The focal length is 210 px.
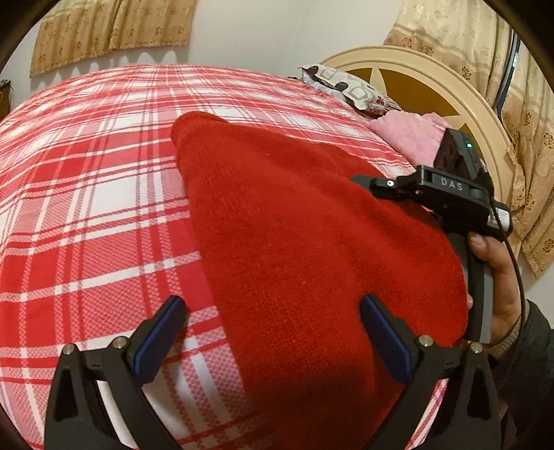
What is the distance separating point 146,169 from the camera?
0.18 metres

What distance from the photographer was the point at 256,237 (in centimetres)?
10.5

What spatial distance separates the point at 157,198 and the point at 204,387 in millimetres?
146

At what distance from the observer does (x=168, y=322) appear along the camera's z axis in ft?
0.29

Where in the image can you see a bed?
(86, 207)

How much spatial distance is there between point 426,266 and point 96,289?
23.6 cm

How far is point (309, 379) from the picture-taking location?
78 millimetres

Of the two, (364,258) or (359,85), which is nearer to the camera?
(364,258)

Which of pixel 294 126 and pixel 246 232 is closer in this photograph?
pixel 246 232

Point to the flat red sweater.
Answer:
(311,242)

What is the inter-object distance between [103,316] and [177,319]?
2.00 inches

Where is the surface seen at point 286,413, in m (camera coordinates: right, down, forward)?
(0.008, 0.088, 0.077)

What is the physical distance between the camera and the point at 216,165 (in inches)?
4.84

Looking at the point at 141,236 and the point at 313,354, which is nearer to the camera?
the point at 313,354

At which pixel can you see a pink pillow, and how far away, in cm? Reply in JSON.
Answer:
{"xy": [411, 135], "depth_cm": 53.0}

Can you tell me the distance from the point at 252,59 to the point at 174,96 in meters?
1.81

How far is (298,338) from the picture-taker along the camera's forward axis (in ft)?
0.28

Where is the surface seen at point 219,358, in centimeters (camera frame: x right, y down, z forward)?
(-2.9, 6.7, 10.0)

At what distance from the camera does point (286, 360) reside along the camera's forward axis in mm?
82

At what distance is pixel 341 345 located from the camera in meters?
0.09
